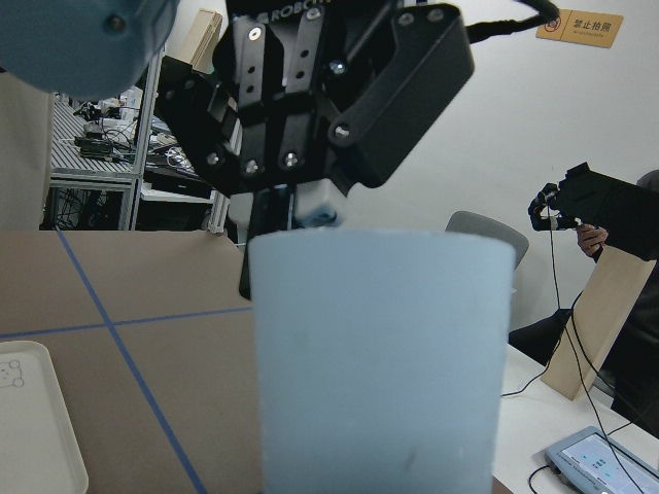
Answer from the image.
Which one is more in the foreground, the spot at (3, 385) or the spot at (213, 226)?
The spot at (3, 385)
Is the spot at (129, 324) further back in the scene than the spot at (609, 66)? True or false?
False
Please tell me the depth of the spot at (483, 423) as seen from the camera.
12.8 centimetres
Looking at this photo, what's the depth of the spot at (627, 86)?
228.7 centimetres
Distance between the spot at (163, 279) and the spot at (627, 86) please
235.2 centimetres
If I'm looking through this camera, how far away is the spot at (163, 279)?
100.3 centimetres
